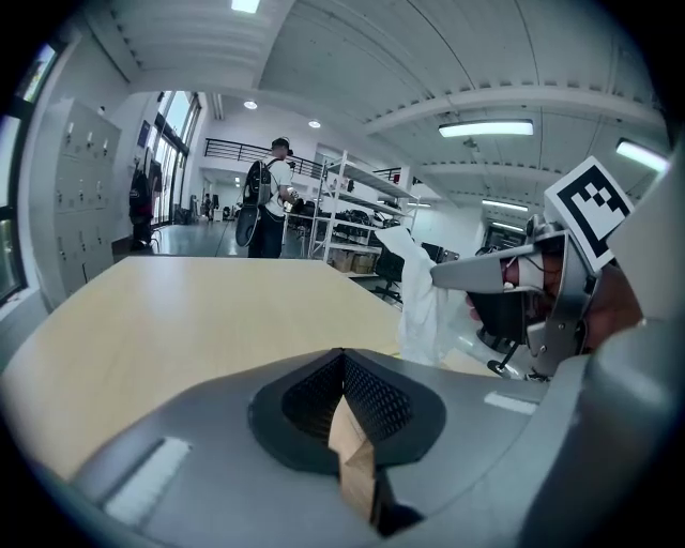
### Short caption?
Gripper view over a workshop table

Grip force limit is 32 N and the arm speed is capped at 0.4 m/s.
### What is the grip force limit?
32 N

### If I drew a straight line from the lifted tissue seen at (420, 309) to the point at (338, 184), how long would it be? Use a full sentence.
The distance separating the lifted tissue seen at (420, 309) and the point at (338, 184) is roughly 2.20 meters.

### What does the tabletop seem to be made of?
It looks like light wood or a wood-effect laminate.

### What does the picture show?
A fisheye view from a gripper at a pale table, with a second gripper holding something thin and white, and a person with a backpack standing in a large room with shelves and lockers.

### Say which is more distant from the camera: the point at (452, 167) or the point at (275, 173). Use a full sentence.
In this photo, of the point at (452, 167) and the point at (275, 173), the more distant one is the point at (452, 167).

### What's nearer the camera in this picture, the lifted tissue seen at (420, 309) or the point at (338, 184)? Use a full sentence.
Weighing the lifted tissue seen at (420, 309) against the point at (338, 184) for camera distance, the nearer is the lifted tissue seen at (420, 309).

